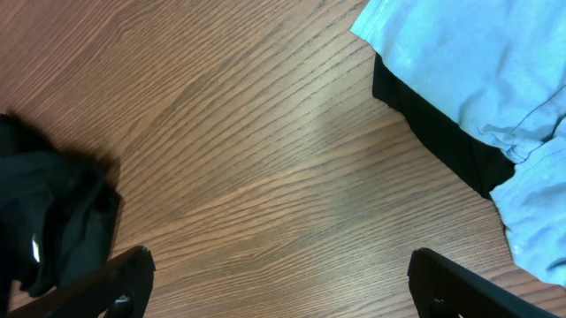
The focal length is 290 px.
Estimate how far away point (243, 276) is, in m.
0.332
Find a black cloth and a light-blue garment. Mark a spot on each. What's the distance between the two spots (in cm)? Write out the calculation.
Black cloth: at (474, 159), depth ≈ 22.8 cm
Light-blue garment: at (474, 52), depth ≈ 20.0 cm
Offset in the image plane ≈ 7.8 cm
Depth offset = 22.8 - 20.0 = 2.8 cm
Straight-line distance = √(offset in the image plane² + depth offset²) = √(7.8² + 2.8²) = 8.3 cm
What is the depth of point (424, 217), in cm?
26.0
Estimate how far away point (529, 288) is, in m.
0.250
